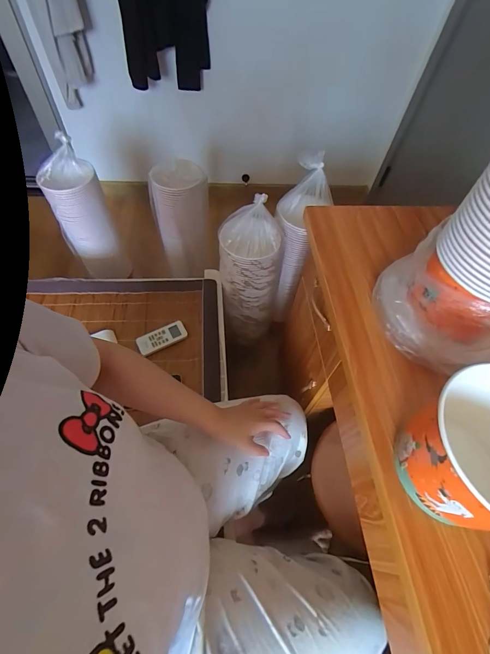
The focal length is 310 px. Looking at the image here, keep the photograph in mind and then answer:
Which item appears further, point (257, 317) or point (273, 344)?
point (273, 344)

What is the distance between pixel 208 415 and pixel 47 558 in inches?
13.74

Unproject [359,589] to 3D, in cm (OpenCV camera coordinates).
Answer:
(19.3, 44.2, 53.0)

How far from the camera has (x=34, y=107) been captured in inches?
58.67

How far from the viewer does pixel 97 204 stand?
106.6 centimetres

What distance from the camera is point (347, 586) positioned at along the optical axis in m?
0.528

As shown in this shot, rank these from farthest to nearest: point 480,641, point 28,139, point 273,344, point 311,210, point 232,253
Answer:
point 28,139 → point 273,344 → point 232,253 → point 311,210 → point 480,641

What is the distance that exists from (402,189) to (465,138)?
319 mm

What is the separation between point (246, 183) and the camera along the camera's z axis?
6.015ft

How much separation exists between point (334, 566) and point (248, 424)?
300 millimetres

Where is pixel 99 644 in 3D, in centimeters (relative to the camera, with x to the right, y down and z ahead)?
(-10.3, 22.4, 22.2)

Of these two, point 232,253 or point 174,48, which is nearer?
point 232,253

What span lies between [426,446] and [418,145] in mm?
1681

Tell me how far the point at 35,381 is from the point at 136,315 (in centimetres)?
64.2

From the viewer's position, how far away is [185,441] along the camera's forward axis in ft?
1.918

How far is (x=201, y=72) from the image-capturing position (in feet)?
4.584

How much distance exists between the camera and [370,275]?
58.5 centimetres

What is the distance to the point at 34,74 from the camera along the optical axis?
4.471 ft

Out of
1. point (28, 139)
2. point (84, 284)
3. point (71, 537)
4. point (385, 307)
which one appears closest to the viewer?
point (71, 537)

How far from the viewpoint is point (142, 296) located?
0.927 meters

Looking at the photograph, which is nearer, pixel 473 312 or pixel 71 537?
pixel 71 537

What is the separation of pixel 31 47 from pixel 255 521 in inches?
75.99

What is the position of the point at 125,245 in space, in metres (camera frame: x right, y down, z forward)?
(-0.643, -0.440, 1.698)
